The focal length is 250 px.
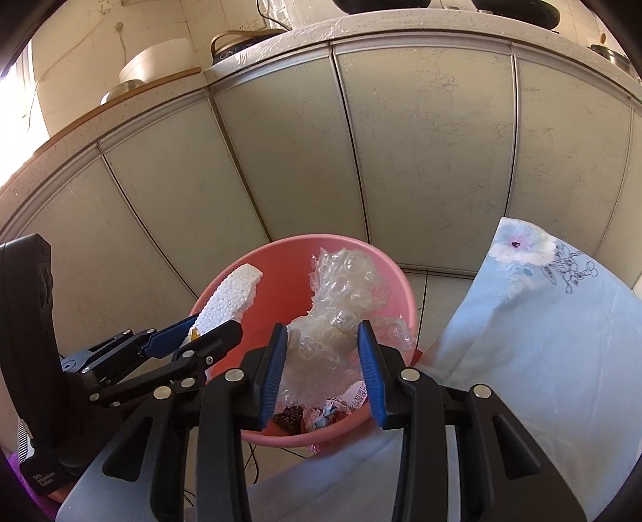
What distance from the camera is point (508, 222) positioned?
0.223m

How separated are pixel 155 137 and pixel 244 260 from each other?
45.9cm

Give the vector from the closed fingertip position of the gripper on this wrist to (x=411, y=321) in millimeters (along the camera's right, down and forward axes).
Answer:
(67, 6, 48)

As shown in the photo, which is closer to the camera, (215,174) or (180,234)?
(180,234)

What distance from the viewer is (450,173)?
1.667ft

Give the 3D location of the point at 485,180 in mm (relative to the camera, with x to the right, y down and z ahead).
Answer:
(394, -204, 477)

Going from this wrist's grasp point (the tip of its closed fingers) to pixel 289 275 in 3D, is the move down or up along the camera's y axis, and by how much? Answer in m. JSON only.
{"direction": "up", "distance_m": 0.024}

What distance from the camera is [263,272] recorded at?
0.296 meters

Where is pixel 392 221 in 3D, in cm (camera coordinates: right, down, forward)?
(20.0, -12.6, 67.7)

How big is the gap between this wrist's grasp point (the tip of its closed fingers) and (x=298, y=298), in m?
0.206

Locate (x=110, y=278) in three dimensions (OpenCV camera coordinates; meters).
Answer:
(-0.459, 0.029, 0.390)

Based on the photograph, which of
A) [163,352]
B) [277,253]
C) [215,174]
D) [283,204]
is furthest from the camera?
[283,204]

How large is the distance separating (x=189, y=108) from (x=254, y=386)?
0.713 m

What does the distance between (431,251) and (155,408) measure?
756 mm

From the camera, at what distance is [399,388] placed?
0.074 meters

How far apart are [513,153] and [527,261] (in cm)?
40.6

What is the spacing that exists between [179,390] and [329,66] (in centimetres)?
60.3

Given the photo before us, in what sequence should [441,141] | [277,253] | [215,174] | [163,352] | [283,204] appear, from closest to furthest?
1. [163,352]
2. [277,253]
3. [441,141]
4. [215,174]
5. [283,204]

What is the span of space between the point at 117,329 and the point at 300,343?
54.4cm

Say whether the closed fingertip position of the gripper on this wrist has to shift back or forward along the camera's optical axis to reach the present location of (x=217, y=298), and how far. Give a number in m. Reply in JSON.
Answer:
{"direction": "forward", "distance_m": 0.037}

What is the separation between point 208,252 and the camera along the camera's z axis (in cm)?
66.1

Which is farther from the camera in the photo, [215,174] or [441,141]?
[215,174]

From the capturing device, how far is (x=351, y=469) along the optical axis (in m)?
0.115

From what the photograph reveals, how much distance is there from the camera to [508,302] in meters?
0.162

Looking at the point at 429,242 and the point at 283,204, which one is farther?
the point at 283,204

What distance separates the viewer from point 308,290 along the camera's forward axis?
326mm

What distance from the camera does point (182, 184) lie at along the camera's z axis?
1.784 feet
